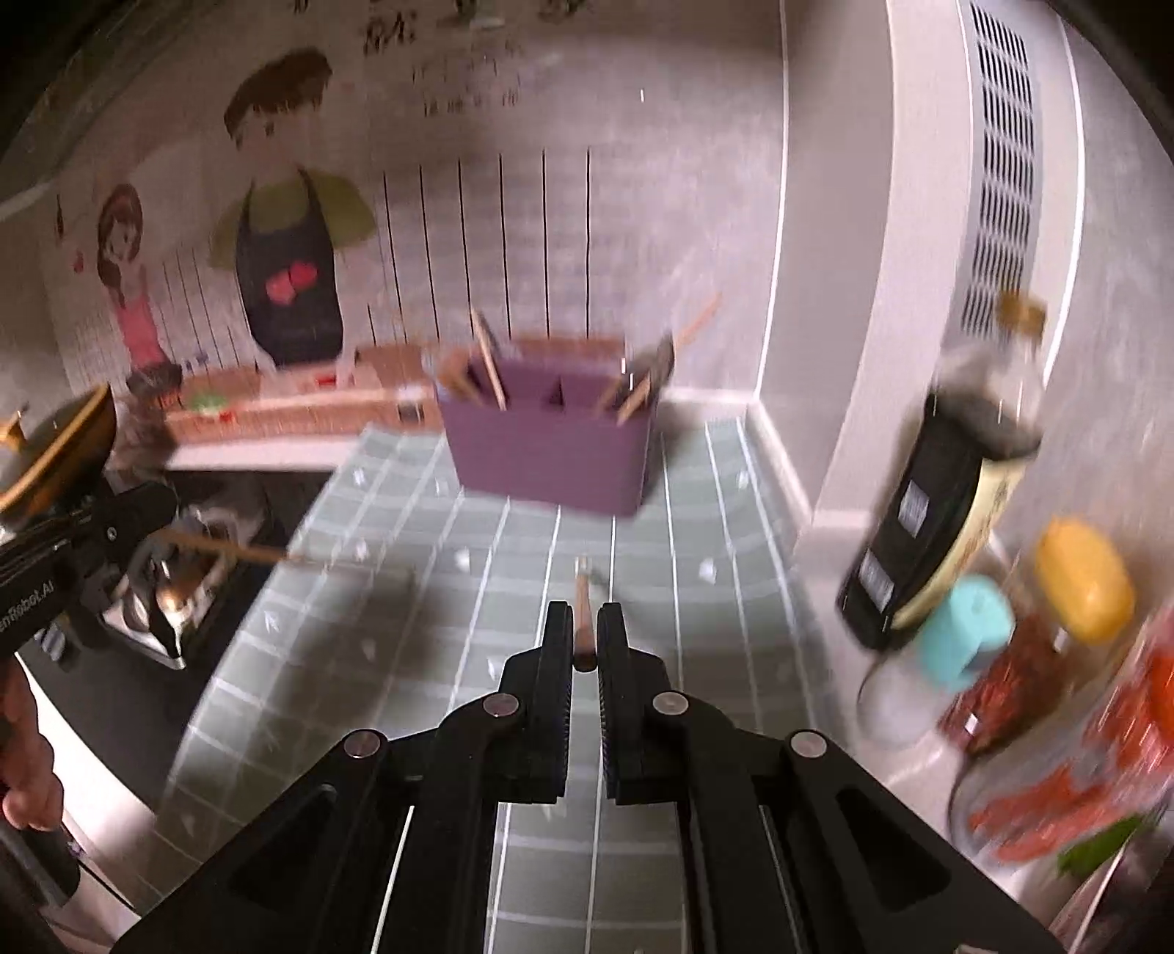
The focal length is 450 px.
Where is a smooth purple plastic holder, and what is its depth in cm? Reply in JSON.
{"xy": [548, 448], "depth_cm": 37.0}
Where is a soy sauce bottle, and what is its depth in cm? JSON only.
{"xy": [878, 588], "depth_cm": 26.2}
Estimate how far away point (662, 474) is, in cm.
44.7
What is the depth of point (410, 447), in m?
0.492
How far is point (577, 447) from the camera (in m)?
0.360
